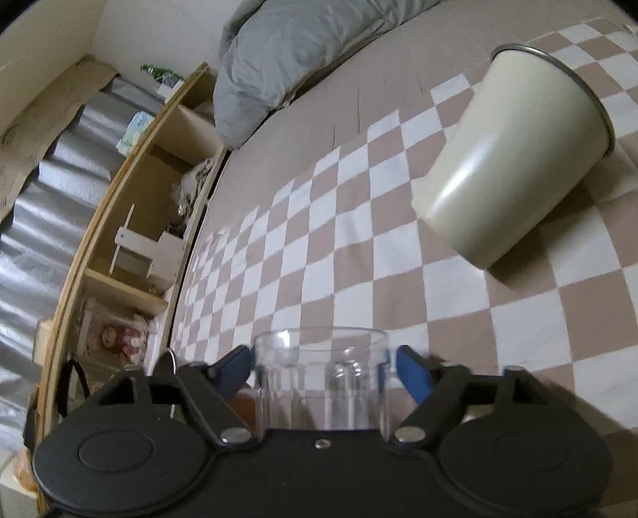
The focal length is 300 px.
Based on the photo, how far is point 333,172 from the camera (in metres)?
0.302

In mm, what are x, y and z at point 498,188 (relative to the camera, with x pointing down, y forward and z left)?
(-39, 111, -76)

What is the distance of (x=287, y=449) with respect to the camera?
5.1 cm

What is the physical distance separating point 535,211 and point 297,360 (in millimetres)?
127

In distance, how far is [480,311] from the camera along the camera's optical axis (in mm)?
147

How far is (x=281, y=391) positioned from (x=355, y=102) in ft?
1.874

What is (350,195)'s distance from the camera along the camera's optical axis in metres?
0.269

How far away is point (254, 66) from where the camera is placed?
710 mm

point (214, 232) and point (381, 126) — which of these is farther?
point (214, 232)

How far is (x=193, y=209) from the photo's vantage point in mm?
891

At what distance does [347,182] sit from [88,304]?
73.2cm

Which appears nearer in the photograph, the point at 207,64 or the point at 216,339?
the point at 216,339

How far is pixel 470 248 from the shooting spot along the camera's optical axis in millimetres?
126

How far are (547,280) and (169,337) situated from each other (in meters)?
0.769

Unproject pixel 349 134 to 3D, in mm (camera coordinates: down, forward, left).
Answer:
(-250, 481, -42)

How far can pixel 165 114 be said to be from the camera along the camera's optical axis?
82.4 cm

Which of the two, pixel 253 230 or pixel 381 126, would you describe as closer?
pixel 381 126

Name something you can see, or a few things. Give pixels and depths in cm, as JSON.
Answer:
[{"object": "cream cup", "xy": [514, 159], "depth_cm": 10.3}]
